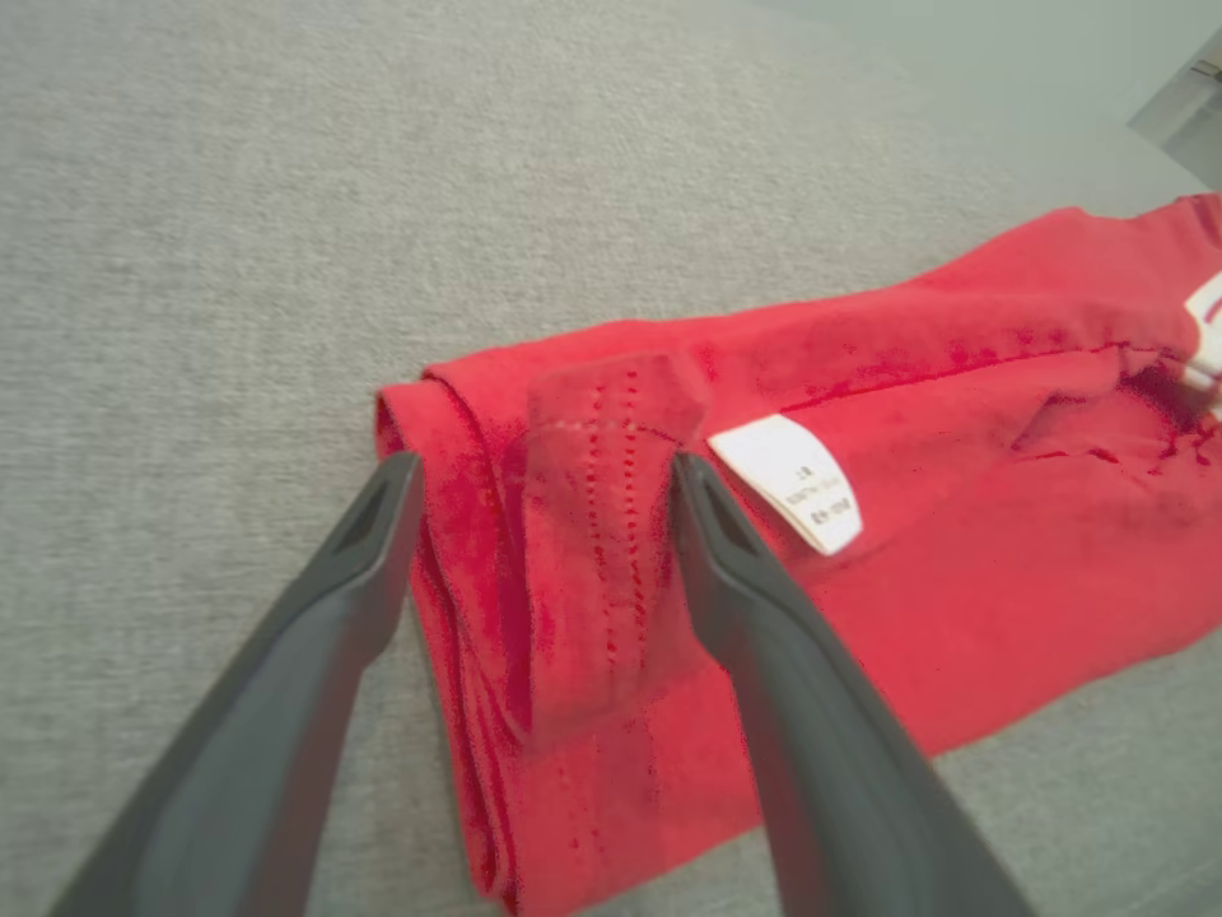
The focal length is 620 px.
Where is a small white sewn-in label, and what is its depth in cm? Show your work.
Position in the image: (786, 485)
Endpoints: (745, 425), (857, 534)
Size in the image = √((857 - 745)² + (534 - 425)²) = 156 px
Physical size ≈ 3.1 cm
Distance from the camera = focal length · physical size / size in the image = 620 · 3.1 / 156 = 12.3 cm
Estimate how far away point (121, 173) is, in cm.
15.5
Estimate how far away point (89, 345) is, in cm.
13.0
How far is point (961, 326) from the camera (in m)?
0.164
